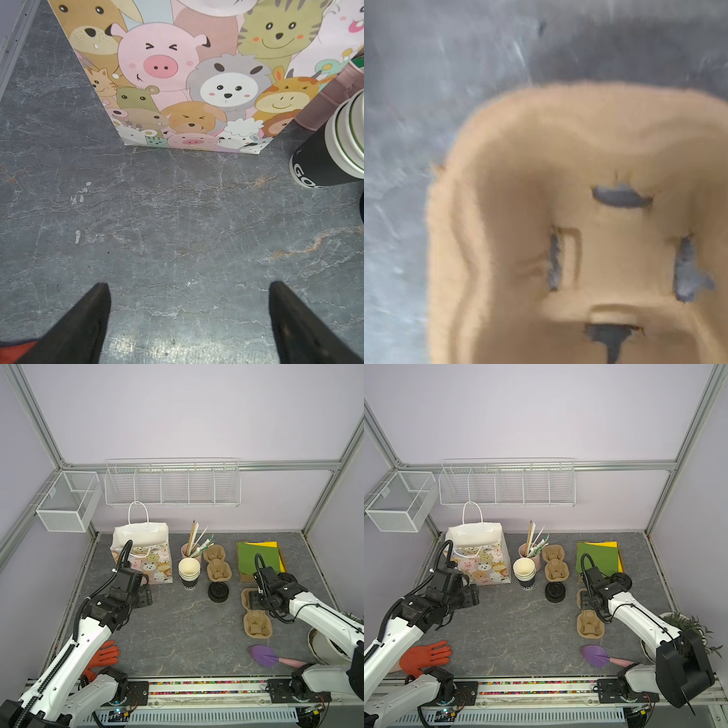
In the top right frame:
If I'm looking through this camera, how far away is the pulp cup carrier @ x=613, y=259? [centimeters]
Roughly 16.9 cm.
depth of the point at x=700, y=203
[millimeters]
Around 154 mm.
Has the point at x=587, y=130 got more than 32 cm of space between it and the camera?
no
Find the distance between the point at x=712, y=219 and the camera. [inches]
About 5.8 in.
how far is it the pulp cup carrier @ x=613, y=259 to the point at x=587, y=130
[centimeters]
I get 5.8 cm.
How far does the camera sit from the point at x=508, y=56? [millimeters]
Somewhere near 181 mm.
